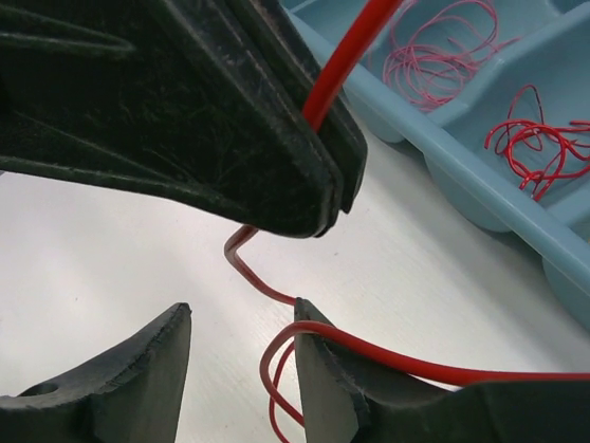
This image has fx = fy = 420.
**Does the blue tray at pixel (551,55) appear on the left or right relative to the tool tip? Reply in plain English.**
Hmm, right.

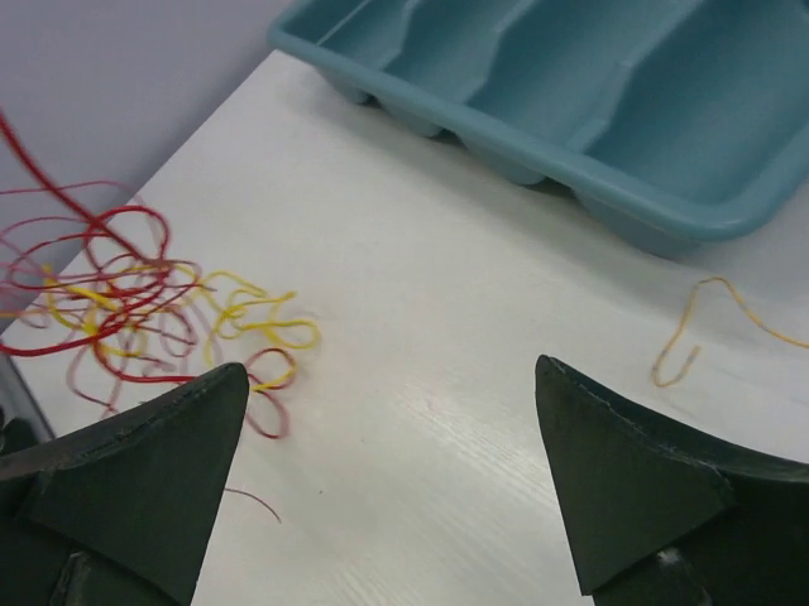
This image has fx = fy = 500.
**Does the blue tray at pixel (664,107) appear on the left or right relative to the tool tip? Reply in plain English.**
Hmm, right.

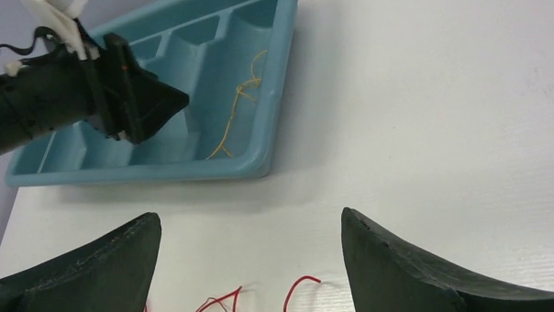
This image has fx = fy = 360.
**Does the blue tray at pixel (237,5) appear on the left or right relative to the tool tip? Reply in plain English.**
Hmm, left.

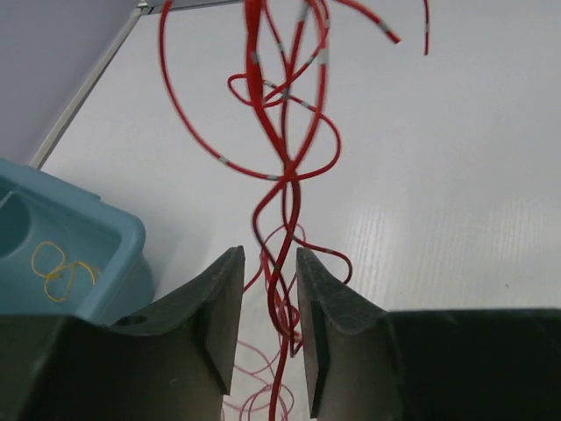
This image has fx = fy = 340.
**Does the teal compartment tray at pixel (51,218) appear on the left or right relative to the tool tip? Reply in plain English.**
Hmm, left.

